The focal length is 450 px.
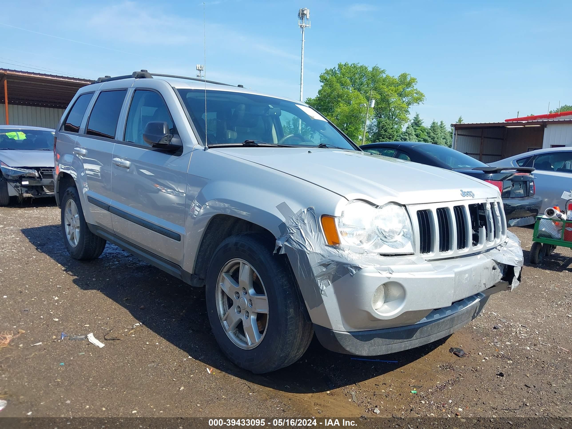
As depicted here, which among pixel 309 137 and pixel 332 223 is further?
pixel 309 137

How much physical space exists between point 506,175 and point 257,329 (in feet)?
16.9

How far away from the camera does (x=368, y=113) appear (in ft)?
211

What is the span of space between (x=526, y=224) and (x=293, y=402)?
17.3ft

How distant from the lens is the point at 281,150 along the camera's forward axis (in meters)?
3.52

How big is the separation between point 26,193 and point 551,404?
917cm

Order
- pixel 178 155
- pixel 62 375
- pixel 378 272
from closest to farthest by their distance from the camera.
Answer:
pixel 378 272, pixel 62 375, pixel 178 155

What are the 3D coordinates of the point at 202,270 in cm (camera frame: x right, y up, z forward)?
(-61, -41, 331)

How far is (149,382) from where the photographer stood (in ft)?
9.27

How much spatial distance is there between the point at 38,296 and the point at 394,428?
11.1ft

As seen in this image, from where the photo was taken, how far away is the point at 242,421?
2477 mm

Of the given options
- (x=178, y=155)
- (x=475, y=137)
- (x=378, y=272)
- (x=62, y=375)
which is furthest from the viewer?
(x=475, y=137)

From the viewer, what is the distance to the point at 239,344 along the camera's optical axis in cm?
297

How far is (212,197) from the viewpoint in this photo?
3.04 metres

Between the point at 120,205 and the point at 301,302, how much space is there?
7.37ft

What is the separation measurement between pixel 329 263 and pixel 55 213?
770cm

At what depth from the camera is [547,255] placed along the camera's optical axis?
6.61 meters

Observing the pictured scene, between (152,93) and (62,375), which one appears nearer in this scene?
(62,375)

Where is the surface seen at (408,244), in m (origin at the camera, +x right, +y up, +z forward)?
(0.69, -0.17, 2.55)

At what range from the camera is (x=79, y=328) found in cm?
357

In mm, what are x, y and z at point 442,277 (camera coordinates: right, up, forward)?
(869, -348, 2521)

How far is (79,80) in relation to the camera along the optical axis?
2080cm
